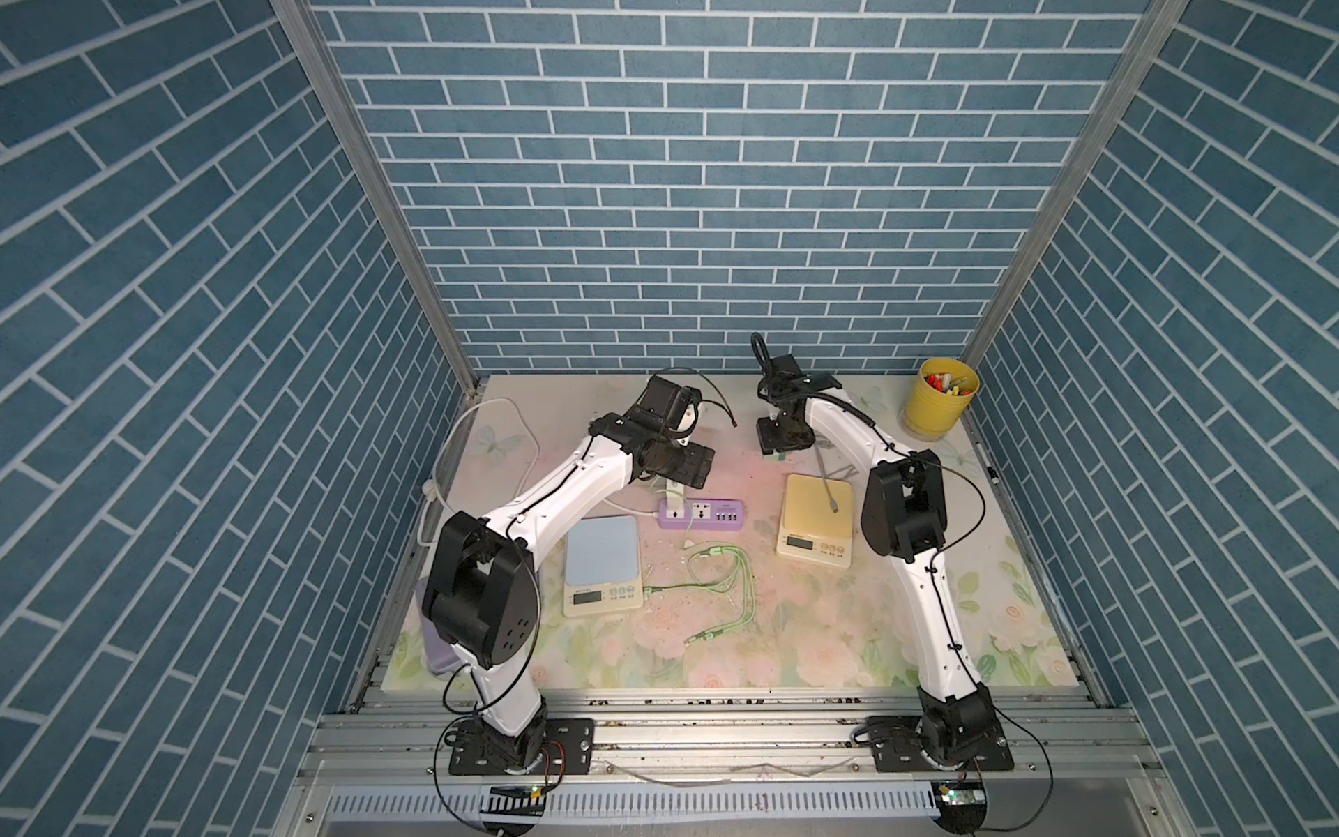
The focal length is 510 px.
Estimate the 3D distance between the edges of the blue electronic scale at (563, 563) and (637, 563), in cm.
13.0
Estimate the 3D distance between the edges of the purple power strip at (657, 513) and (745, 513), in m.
0.17
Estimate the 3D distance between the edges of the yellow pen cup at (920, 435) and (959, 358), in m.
0.18
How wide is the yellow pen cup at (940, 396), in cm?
12.2
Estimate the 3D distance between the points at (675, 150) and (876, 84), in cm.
32.7
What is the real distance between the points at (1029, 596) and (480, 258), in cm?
120.1
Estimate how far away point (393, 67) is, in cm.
77.2
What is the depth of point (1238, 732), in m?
0.63
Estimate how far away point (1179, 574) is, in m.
0.71
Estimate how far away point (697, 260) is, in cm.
102.9
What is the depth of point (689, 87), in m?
0.79
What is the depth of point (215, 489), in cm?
60.2
